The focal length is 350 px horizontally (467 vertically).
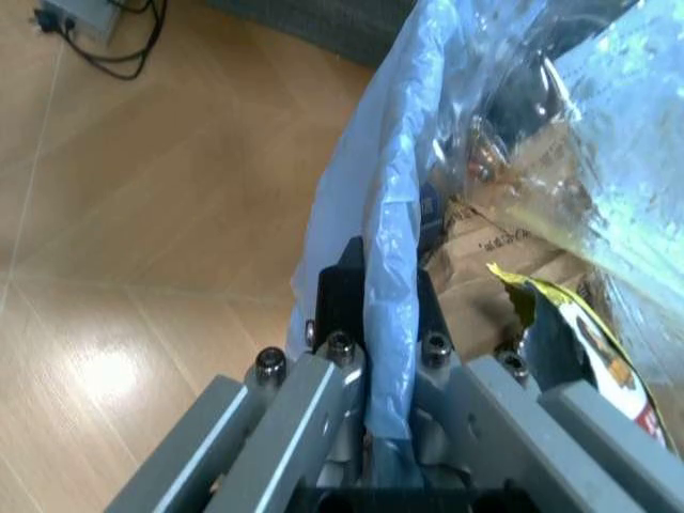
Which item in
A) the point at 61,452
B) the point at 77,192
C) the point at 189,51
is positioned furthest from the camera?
the point at 189,51

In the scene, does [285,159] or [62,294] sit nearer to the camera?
[62,294]

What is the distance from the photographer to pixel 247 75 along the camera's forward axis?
3.077 ft

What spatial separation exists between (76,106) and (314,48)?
2.021 ft

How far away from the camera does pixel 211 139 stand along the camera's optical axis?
0.87 meters

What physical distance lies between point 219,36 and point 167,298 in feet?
1.79

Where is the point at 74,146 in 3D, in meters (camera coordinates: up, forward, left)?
(0.184, 0.761, 0.587)

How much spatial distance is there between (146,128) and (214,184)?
18.1cm

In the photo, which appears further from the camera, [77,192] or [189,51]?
[189,51]

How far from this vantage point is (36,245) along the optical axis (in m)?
0.70

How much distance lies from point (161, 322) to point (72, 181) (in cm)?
30.1

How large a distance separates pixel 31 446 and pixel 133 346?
0.20 m

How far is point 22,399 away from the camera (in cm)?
64.6

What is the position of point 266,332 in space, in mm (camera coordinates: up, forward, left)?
(-132, 815, 171)

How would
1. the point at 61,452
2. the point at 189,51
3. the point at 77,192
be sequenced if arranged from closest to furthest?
the point at 61,452 < the point at 77,192 < the point at 189,51

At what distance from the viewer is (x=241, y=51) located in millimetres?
947

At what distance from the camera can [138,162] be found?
31.43 inches

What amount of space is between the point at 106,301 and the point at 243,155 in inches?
15.59

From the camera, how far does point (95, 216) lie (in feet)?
2.45

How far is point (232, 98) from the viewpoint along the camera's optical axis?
35.82 inches

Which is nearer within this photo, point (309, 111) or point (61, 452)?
point (61, 452)

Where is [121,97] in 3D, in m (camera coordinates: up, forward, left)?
(0.284, 0.815, 0.517)

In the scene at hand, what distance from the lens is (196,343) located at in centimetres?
76.3
